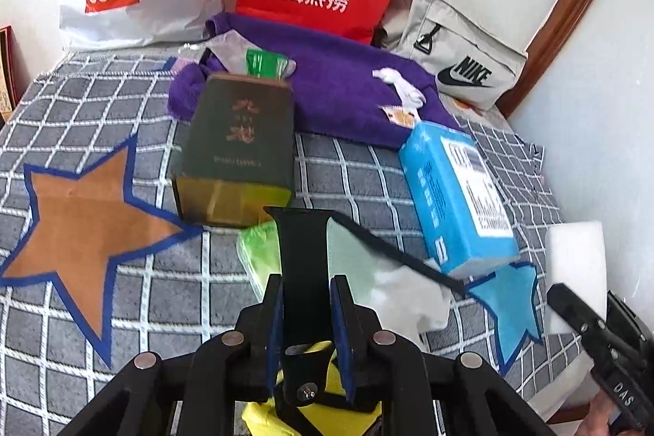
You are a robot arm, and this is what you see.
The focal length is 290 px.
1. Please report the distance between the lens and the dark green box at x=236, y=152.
around 181 mm
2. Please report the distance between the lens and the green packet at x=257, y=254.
around 186 mm
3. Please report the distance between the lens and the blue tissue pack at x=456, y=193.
around 234 mm
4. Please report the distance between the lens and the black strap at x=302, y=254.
around 119 mm
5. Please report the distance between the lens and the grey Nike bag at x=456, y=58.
around 411 mm
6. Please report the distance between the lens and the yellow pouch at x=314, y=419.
around 149 mm
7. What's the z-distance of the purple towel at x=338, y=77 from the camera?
around 376 mm
